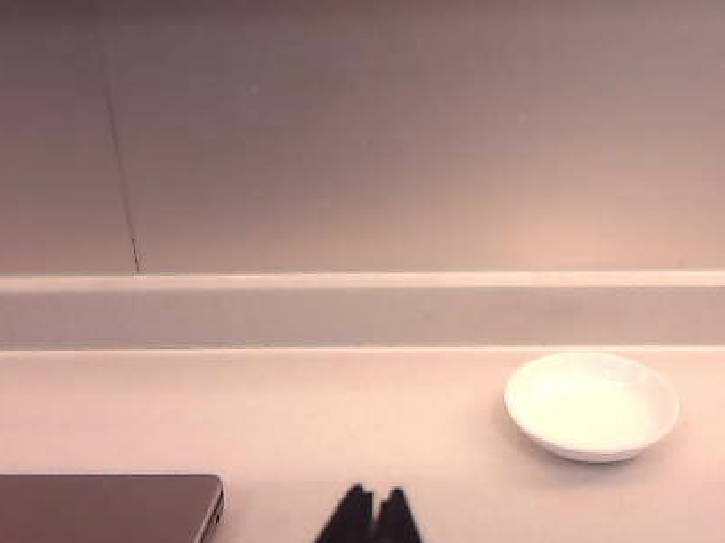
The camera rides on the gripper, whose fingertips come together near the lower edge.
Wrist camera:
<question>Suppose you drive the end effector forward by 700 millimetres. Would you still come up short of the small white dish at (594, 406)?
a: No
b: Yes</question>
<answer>a: No</answer>
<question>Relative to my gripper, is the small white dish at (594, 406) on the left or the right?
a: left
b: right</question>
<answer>b: right</answer>
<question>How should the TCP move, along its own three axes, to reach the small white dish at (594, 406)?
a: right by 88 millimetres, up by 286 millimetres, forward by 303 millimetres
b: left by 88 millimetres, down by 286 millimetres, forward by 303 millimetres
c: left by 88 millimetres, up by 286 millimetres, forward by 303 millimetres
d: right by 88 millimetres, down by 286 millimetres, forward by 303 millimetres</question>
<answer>d: right by 88 millimetres, down by 286 millimetres, forward by 303 millimetres</answer>
